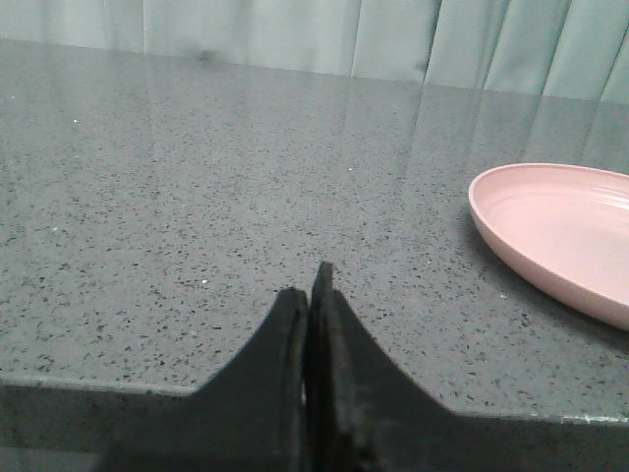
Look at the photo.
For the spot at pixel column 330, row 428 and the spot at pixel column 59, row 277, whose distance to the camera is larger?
The spot at pixel column 59, row 277.
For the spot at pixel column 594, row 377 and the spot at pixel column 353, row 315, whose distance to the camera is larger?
The spot at pixel column 594, row 377.
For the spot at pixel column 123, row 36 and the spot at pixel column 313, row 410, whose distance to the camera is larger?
The spot at pixel column 123, row 36.
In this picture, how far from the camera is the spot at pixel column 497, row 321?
24.1 centimetres.
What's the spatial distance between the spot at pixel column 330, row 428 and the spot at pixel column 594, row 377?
18.6 centimetres.
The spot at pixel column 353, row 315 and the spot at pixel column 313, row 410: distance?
2.1 centimetres.
